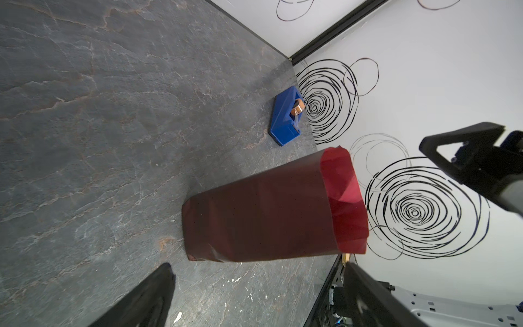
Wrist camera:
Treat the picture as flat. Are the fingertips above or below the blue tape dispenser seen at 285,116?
below
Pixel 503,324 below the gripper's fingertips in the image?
yes
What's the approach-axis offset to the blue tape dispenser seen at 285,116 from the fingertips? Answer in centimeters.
40.8 centimeters
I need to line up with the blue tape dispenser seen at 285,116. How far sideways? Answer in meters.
0.066 meters right
